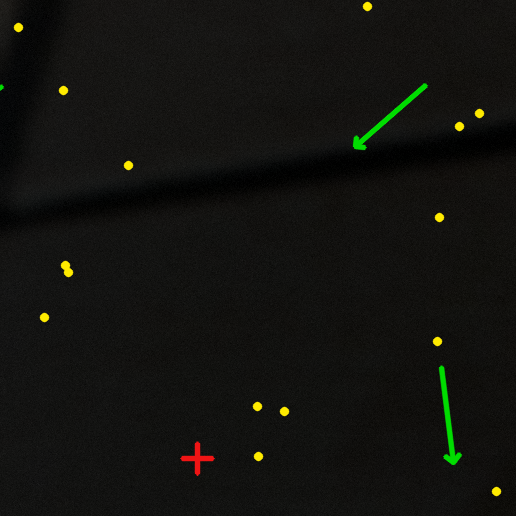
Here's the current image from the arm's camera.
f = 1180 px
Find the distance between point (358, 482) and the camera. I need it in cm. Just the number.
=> 25.9
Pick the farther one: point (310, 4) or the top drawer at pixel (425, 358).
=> point (310, 4)
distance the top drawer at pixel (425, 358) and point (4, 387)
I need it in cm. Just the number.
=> 9.4
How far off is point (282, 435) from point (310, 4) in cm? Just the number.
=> 11.8
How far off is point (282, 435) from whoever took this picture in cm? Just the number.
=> 27.3
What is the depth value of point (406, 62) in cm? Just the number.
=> 30.1
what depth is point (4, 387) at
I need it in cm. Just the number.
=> 31.5
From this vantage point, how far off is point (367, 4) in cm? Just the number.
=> 31.4
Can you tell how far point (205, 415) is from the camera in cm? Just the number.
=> 28.4
